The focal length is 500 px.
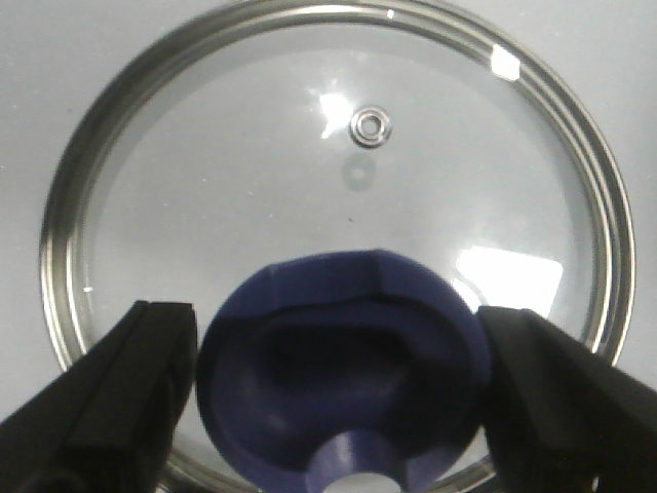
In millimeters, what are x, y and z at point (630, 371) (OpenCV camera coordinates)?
(100, 49, 168)

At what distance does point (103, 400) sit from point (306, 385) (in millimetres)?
36

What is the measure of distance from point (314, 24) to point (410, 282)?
84mm

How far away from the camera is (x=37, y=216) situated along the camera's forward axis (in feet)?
0.498

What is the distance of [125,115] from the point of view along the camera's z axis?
146 mm

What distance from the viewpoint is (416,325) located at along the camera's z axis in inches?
3.64

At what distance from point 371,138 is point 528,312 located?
0.069 m

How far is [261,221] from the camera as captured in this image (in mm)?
154

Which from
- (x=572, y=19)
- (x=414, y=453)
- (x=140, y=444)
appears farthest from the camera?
(x=572, y=19)

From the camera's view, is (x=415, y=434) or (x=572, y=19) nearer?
(x=415, y=434)

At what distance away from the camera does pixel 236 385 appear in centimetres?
9.4

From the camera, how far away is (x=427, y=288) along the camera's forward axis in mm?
92

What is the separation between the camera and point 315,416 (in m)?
0.096

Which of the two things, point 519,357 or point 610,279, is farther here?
point 610,279

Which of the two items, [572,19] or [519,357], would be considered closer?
[519,357]

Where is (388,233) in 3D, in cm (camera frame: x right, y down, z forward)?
(1.8, 0.3, 15.6)

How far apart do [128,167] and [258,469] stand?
0.311 feet

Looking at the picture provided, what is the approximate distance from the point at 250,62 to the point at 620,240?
12.3 cm

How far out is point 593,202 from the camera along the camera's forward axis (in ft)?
0.509

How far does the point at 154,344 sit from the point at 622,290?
140 mm

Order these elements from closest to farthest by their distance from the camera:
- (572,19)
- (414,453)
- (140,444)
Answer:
(140,444), (414,453), (572,19)

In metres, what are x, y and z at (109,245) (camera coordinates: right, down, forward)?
(-0.067, 0.007, 0.155)

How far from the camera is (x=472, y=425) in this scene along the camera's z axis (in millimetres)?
94
